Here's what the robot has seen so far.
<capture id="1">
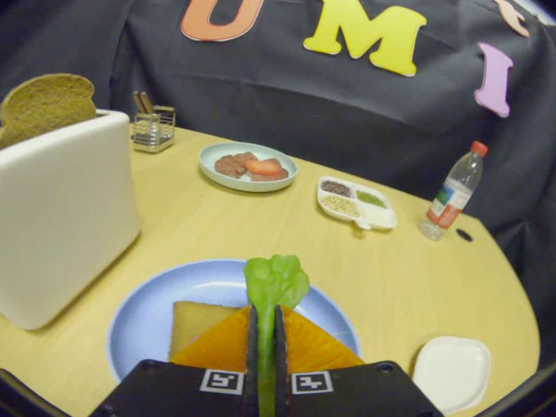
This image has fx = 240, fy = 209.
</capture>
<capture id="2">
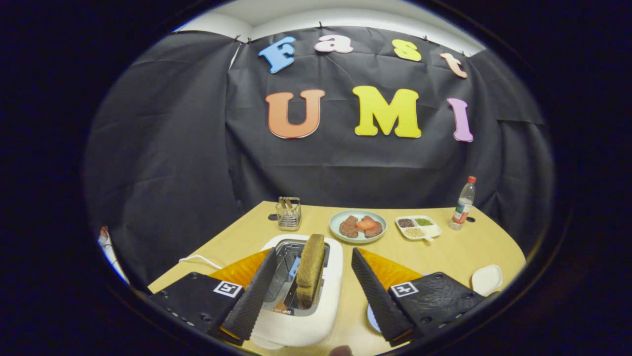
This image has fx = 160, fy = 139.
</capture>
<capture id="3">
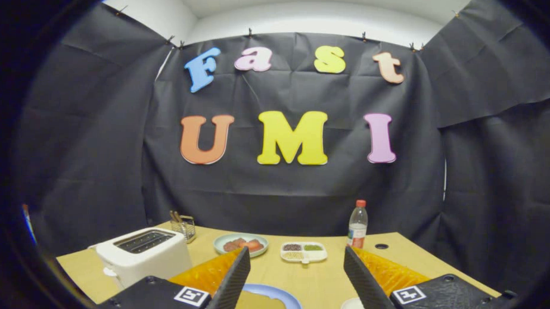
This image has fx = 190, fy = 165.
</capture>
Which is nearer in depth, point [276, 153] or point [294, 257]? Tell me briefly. Point [294, 257] is closer.
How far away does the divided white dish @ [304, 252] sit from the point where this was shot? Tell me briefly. Maybe 22.6 inches.
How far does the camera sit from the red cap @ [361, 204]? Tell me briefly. Around 21.5 inches.
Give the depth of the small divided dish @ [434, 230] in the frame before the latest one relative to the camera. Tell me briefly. The depth is 17.1 inches.
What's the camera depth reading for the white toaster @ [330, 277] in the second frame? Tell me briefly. 6.0 inches or so.
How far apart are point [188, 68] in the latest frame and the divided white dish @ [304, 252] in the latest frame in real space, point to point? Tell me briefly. They're about 55.5 inches apart.
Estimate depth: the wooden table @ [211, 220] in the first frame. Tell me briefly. Around 13.3 inches.
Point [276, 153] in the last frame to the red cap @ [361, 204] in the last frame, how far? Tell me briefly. Best guess: 21.3 inches.
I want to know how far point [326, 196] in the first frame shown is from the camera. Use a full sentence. Point [326, 196] in the first frame shown sits about 17.5 inches away.
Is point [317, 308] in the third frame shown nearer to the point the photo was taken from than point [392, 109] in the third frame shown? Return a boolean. true
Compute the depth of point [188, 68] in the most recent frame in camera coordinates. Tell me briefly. 44.1 inches.
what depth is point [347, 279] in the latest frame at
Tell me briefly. 15.0 inches from the camera.
